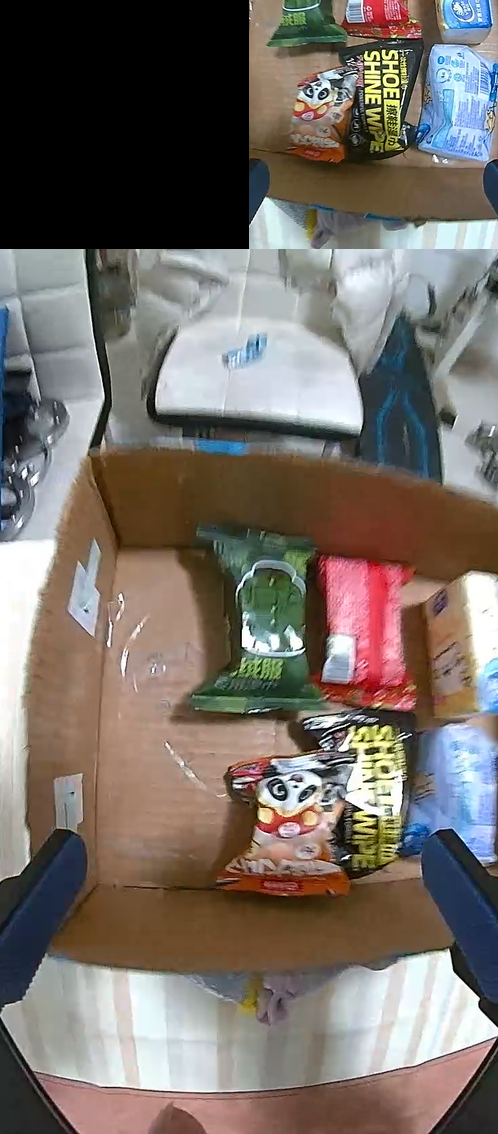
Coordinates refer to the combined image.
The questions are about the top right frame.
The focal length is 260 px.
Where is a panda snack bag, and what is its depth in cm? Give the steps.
Position in the image: (321, 114)
Edges: (315, 159), (329, 70)
Span in pixels = √((329 − 315)² + (159 − 70)²) = 90 px
Physical span ≈ 8.3 cm
Depth = focal length × physical span / span in pixels = 260 × 8.3 / 90 = 24.0 cm
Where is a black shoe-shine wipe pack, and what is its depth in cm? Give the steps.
Position in the image: (383, 100)
Edges: (380, 41), (387, 158)
Span in pixels = √((387 − 380)² + (158 − 41)²) = 117 px
Physical span ≈ 11.2 cm
Depth = focal length × physical span / span in pixels = 260 × 11.2 / 117 = 24.9 cm
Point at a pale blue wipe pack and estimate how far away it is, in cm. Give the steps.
Position in the image: (456, 104)
Edges: (450, 159), (469, 47)
Span in pixels = √((469 − 450)² + (159 − 47)²) = 114 px
Physical span ≈ 9.4 cm
Depth = focal length × physical span / span in pixels = 260 × 9.4 / 114 = 21.4 cm
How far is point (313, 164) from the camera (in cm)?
24.5
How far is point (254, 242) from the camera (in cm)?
30.7
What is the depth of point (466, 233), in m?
0.24
